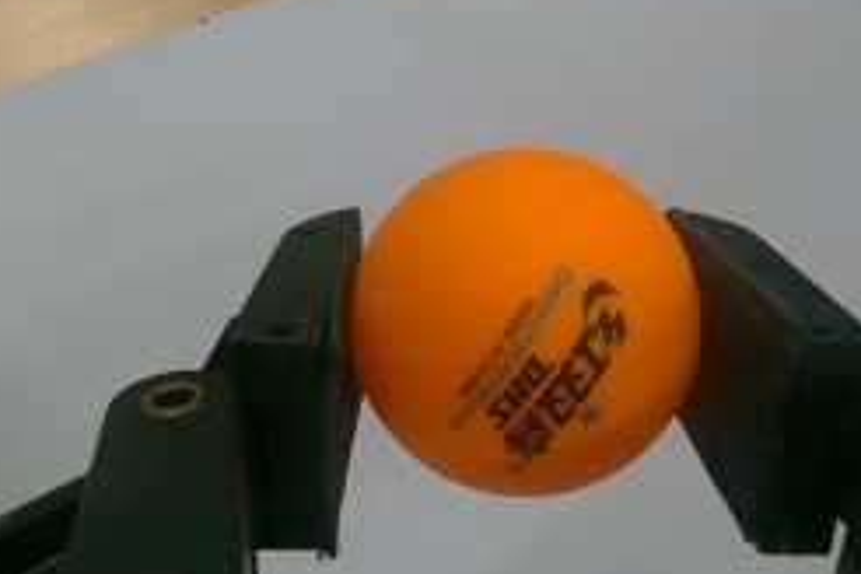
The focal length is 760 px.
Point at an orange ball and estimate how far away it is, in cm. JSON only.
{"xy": [523, 292], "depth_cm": 8.1}
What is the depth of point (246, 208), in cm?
29.5
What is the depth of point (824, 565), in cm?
25.4
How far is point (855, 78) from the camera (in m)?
0.415
